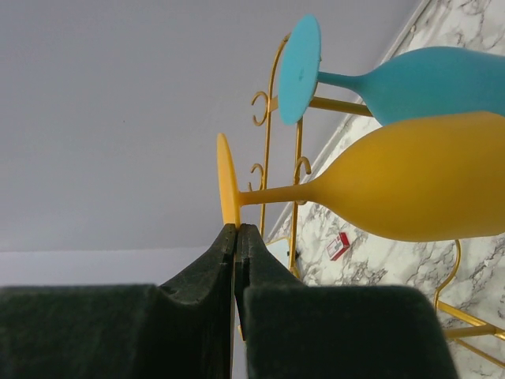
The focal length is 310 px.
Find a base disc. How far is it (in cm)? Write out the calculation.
Position in the image: (302, 50)
Opposite edges: (291, 124), (307, 15)
Size in pixels = √((307 − 291)² + (124 − 15)²) = 110 px
Real size ≈ 7.2 cm
Distance from the camera = focal length × real size / size in pixels = 310 × 7.2 / 110 = 20.3 cm
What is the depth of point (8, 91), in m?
0.560
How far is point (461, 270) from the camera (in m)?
0.449
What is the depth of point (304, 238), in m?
0.893
